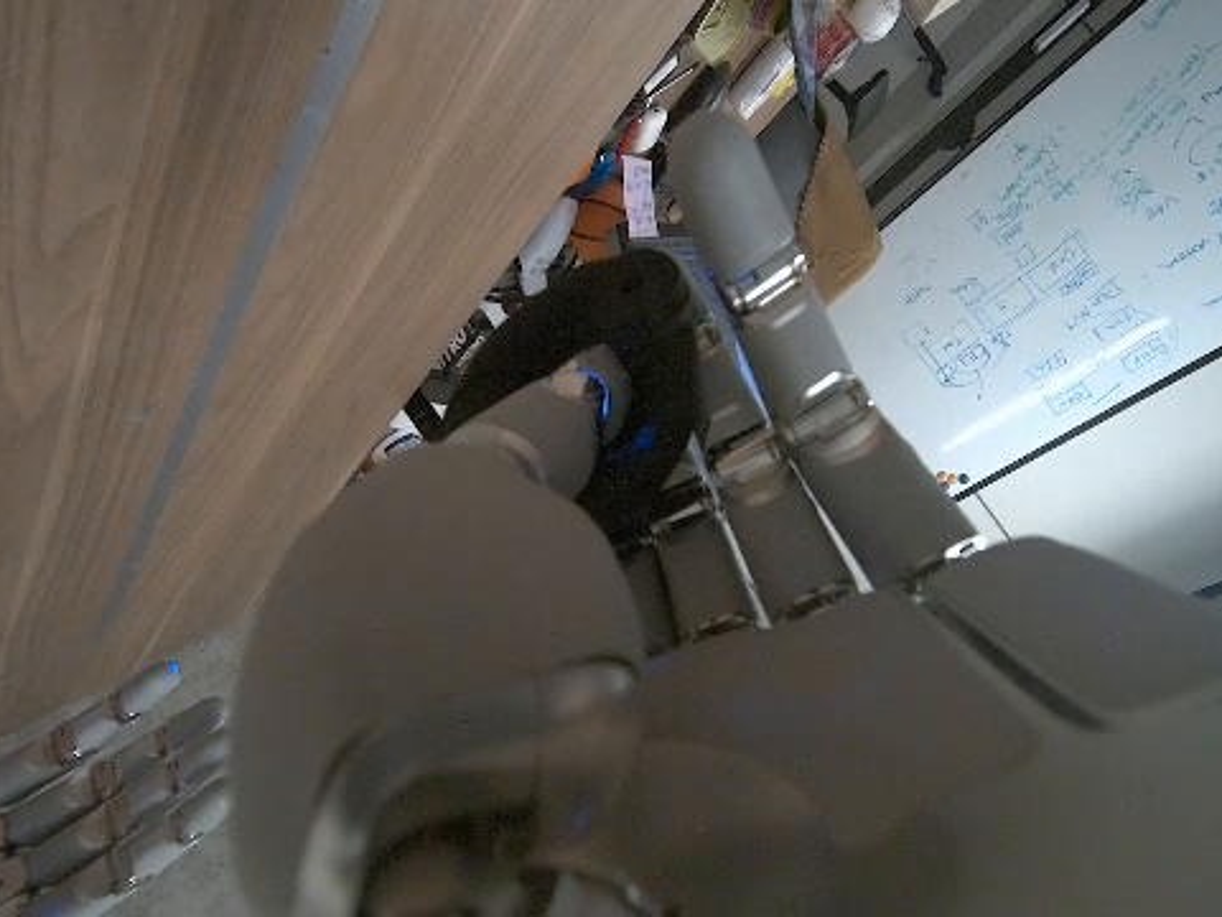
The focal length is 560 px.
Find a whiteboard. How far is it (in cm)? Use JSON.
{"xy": [1154, 217], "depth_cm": 144.9}
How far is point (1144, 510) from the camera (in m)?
1.83
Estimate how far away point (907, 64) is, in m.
1.69
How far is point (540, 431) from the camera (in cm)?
8.7
